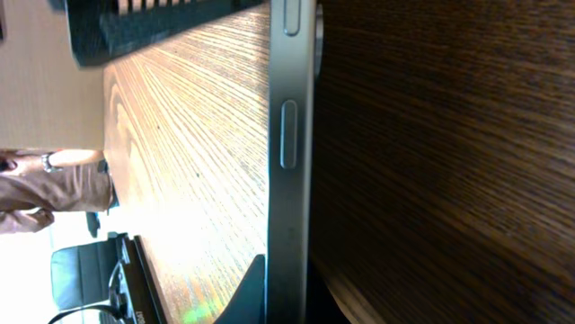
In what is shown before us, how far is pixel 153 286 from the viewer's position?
0.346 m

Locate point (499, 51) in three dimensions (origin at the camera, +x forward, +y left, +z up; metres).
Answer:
(0.061, -0.046, 0.023)

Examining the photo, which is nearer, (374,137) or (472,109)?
(472,109)

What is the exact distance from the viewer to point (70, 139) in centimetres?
66.1

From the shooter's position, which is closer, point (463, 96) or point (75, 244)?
point (463, 96)

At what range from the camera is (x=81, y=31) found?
9.9 centimetres

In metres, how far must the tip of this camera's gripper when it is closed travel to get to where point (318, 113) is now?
0.055

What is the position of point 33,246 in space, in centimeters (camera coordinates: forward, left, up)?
(248.7, 216.4, -73.2)

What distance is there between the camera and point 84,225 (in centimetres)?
264.4

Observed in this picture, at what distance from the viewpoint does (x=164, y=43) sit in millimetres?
253

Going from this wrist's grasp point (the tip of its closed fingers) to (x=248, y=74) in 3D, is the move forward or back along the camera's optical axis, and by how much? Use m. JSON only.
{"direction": "forward", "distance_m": 0.049}

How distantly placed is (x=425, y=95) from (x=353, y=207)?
0.041 m

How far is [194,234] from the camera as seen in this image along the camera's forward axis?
220 mm

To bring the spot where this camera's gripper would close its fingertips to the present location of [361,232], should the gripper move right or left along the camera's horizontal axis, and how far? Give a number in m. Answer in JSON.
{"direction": "right", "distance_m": 0.025}

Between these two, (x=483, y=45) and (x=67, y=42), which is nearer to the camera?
(x=483, y=45)

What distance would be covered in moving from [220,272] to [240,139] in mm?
90

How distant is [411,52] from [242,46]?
0.094m

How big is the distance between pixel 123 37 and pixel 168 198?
0.629 ft

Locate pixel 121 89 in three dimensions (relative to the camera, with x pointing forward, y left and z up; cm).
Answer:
(45.3, 25.5, 11.2)

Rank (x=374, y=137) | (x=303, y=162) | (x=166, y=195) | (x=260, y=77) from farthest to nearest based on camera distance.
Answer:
1. (x=166, y=195)
2. (x=260, y=77)
3. (x=374, y=137)
4. (x=303, y=162)

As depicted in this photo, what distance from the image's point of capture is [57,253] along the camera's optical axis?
241.6cm

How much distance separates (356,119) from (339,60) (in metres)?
0.021

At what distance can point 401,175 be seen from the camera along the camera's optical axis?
0.267 ft

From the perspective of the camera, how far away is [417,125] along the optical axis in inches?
3.02

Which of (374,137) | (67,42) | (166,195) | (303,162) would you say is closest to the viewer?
(303,162)

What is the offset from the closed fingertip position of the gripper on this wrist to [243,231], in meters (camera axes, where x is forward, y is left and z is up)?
(0.062, 0.022, -0.003)

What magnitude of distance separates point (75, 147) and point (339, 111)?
77.0cm
